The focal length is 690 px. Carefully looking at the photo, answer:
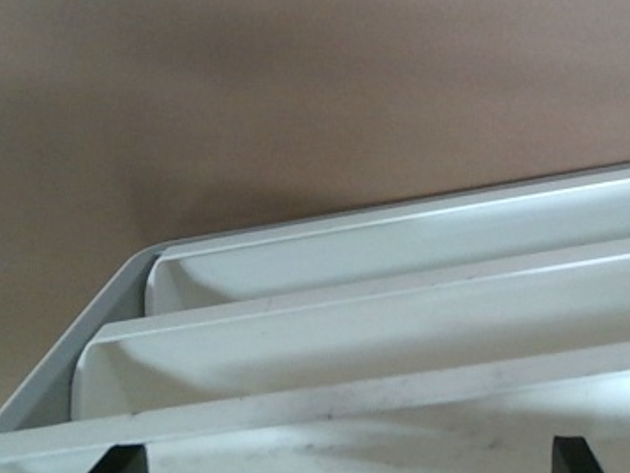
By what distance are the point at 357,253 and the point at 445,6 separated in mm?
113

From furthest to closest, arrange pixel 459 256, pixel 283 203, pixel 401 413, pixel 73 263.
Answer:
pixel 73 263, pixel 283 203, pixel 459 256, pixel 401 413

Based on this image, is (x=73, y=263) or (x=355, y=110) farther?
(x=73, y=263)

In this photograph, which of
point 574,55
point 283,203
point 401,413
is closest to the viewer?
point 401,413

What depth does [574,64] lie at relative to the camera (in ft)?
0.894

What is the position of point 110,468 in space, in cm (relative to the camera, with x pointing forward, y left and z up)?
(14.6, 4.1, -4.6)

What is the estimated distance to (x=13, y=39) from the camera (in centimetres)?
30.0

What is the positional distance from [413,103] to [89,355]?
6.35 inches

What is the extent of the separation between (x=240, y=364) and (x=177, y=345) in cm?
2.4

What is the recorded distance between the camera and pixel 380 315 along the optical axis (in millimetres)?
244

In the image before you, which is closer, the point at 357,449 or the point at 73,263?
the point at 357,449

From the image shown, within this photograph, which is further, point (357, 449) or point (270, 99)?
point (270, 99)

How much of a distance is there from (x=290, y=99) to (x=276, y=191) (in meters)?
0.044

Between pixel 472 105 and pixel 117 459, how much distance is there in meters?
0.203

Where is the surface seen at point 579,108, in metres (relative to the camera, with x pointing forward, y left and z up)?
(0.281, -0.114, 0.055)

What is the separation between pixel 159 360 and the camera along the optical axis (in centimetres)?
26.1

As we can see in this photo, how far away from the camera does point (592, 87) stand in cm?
27.6

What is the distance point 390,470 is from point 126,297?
0.164m

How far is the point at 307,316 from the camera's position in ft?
0.824

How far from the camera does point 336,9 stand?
10.87 inches

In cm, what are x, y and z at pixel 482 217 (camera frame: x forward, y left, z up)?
(29.1, -7.3, 0.8)

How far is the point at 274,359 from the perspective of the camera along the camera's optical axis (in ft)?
0.836

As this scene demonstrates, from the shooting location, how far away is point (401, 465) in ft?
0.569
